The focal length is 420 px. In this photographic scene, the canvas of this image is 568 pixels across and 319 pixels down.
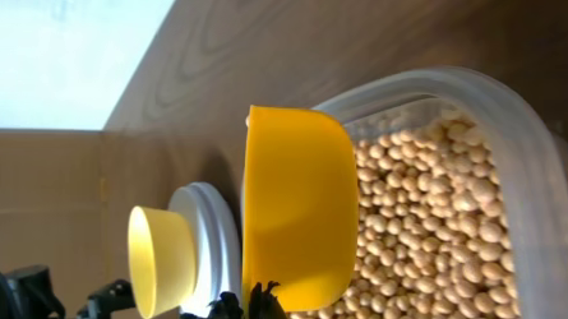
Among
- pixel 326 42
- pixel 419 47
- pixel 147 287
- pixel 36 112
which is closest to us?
pixel 419 47

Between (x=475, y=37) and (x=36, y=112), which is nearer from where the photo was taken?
(x=475, y=37)

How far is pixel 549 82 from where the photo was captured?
18.0cm

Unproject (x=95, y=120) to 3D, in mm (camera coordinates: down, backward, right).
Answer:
(-106, -1071, -510)

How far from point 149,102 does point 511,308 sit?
0.646m

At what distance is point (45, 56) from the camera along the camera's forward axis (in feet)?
2.233

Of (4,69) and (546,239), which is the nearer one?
(546,239)

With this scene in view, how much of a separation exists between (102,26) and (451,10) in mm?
545

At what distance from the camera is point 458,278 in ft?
0.519

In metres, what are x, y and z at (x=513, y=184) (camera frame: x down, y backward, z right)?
(0.007, -0.115, 0.059)

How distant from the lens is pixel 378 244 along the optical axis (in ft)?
0.621

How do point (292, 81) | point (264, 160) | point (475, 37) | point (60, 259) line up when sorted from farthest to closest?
point (60, 259) → point (292, 81) → point (475, 37) → point (264, 160)

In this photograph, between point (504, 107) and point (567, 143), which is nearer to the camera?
point (504, 107)

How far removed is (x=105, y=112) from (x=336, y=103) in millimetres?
955

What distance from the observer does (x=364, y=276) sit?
0.192 meters

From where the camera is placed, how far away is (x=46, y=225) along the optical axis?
1.040 metres

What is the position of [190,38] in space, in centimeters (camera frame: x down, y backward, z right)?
(-15.2, -52.2, -11.9)

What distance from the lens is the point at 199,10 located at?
1.628 ft

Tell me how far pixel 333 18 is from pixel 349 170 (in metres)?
0.201

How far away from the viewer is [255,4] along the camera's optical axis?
1.253 ft

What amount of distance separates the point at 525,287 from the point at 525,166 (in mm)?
31

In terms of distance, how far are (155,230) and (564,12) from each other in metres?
0.338

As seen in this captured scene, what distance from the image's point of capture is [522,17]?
0.190m
